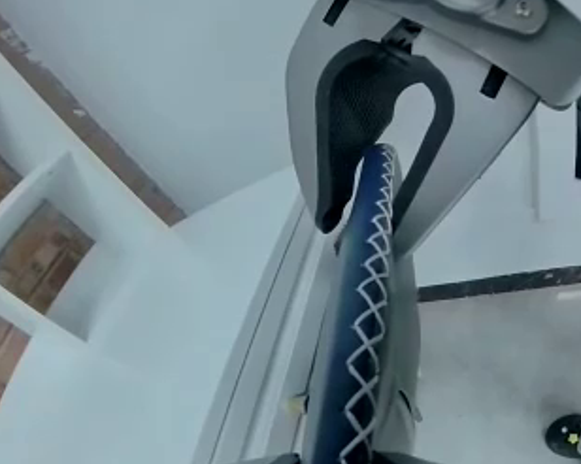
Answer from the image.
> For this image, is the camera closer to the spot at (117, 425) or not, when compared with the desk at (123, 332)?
Yes.
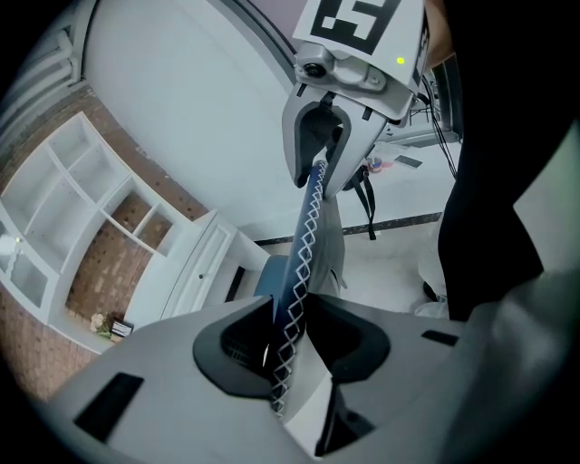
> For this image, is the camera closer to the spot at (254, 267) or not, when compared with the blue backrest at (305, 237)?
No.
